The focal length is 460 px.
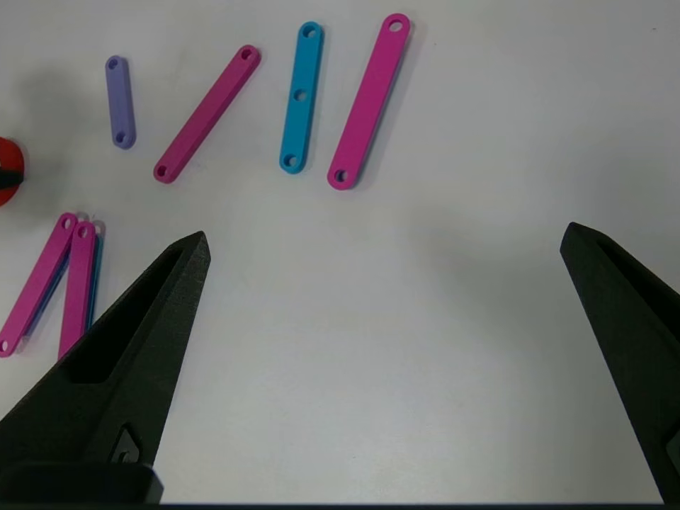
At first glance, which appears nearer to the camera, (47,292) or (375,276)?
(375,276)

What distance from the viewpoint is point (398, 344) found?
29.2 cm

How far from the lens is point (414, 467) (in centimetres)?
27.4

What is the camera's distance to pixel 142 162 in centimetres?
38.3

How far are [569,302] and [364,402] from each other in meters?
0.14

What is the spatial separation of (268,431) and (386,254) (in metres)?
0.14

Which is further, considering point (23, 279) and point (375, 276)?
point (23, 279)

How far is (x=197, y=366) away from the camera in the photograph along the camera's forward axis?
332 mm

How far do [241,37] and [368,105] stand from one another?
0.453 ft

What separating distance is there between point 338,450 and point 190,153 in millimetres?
246

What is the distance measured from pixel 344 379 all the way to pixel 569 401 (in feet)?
0.44

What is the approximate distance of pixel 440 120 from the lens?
31.2 centimetres

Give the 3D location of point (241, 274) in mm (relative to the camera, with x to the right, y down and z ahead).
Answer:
(-71, 14, 335)

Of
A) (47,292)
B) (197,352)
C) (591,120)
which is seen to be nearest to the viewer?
(591,120)

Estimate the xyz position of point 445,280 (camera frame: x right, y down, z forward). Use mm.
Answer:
(67, 16, 290)

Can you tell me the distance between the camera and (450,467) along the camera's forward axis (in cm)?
26.8

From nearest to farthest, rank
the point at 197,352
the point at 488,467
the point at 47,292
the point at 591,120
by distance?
the point at 488,467, the point at 591,120, the point at 197,352, the point at 47,292

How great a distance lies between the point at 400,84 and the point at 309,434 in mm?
246

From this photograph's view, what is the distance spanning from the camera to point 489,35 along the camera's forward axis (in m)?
0.31

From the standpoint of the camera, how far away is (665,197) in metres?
0.26

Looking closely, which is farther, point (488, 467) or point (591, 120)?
point (591, 120)

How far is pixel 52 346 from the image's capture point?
377 millimetres

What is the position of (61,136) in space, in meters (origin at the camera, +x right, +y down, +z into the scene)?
(-0.249, -0.106, 0.417)
